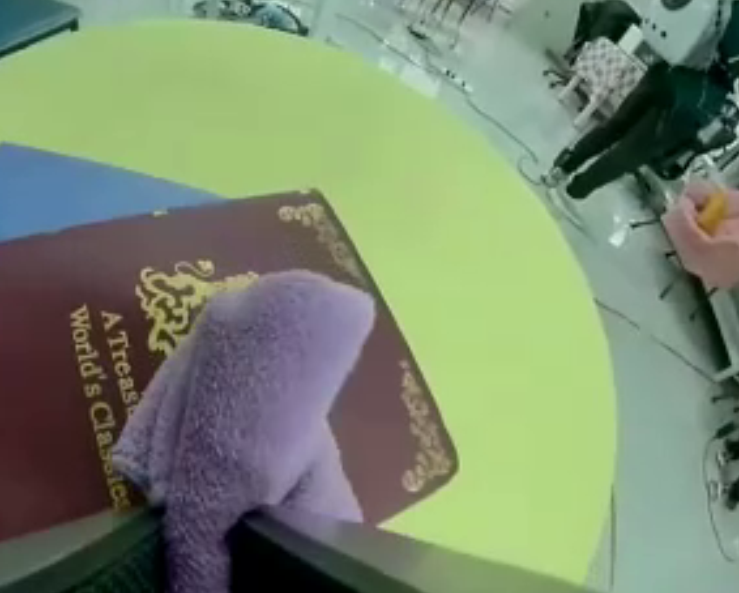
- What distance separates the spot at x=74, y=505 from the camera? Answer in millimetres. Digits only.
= 90
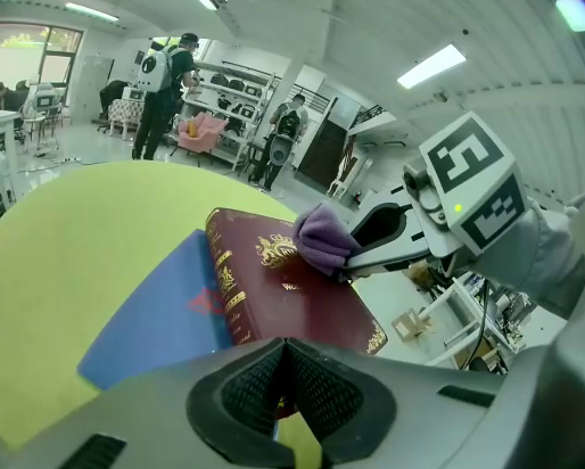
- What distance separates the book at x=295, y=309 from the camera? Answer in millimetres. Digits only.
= 147
